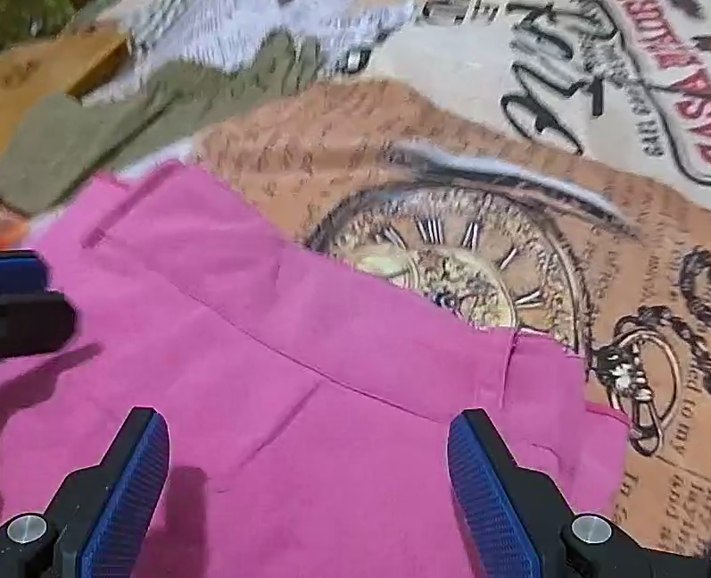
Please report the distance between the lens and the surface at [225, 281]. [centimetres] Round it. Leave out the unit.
19
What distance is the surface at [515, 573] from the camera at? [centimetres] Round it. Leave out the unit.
7
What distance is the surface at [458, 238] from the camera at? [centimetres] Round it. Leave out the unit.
24
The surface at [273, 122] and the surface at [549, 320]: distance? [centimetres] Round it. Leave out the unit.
18
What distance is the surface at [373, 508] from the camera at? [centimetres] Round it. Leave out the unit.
14
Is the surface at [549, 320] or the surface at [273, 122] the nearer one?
surface at [549, 320]
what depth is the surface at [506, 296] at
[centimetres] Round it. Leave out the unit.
23
